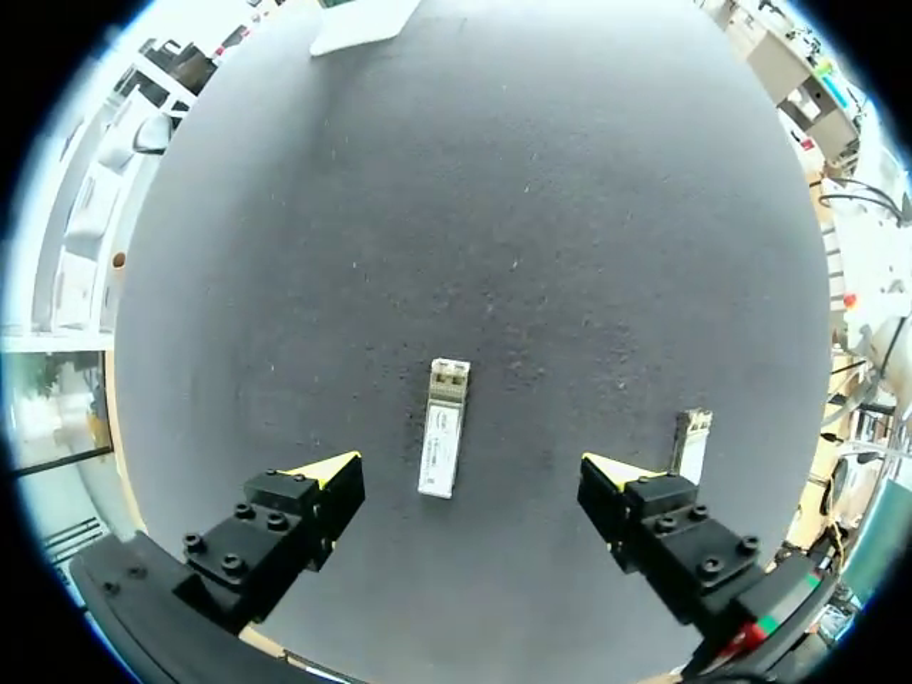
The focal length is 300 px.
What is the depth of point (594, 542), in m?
0.11
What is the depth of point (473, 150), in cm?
11.9
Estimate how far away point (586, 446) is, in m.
0.11
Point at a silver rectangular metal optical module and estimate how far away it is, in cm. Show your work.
Position in the image: (445, 428)
Opposite edges: (425, 426), (460, 430)
Size in pixels = sqrt((460 - 425)**2 + (430 - 426)**2) = 35 px
Physical size ~ 1.3 cm
Depth = focal length * physical size / size in pixels = 300 * 1.3 / 35 = 11.1 cm
